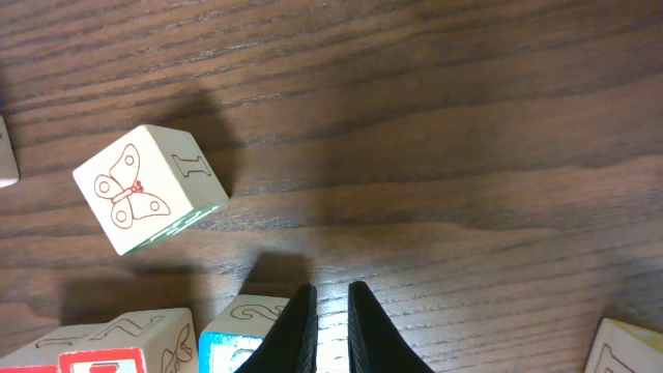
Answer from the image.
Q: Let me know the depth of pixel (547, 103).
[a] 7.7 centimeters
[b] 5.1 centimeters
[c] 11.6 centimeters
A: [c]
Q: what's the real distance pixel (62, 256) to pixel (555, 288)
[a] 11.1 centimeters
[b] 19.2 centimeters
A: [b]
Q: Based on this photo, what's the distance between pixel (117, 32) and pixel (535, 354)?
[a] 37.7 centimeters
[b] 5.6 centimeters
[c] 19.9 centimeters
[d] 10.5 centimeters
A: [c]
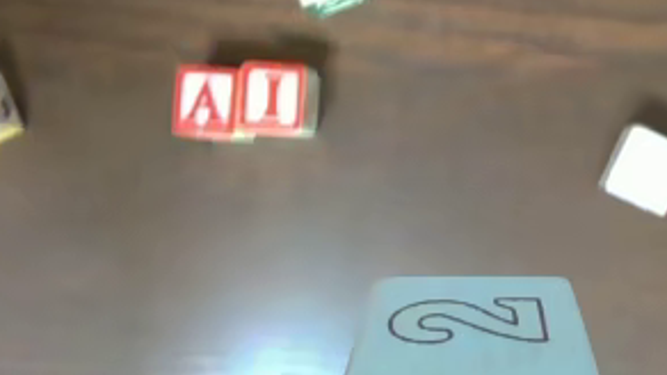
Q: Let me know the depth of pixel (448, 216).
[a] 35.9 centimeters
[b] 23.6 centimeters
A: [a]
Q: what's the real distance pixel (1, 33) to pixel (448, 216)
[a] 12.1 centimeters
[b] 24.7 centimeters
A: [b]
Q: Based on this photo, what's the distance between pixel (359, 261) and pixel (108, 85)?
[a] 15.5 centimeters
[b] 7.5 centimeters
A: [a]
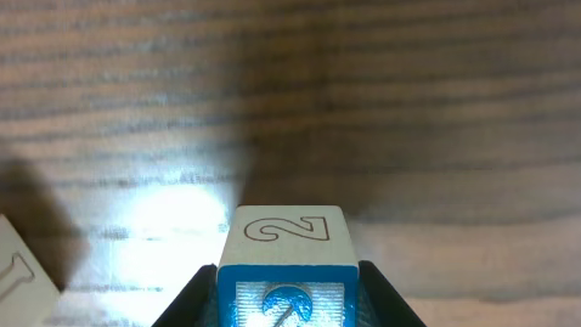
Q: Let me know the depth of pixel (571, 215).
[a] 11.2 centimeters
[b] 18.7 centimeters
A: [a]
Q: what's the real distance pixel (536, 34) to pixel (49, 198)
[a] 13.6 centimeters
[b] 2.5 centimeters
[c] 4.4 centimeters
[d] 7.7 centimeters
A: [a]
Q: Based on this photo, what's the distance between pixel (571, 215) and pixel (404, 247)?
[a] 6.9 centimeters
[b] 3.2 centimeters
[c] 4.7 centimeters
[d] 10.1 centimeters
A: [c]
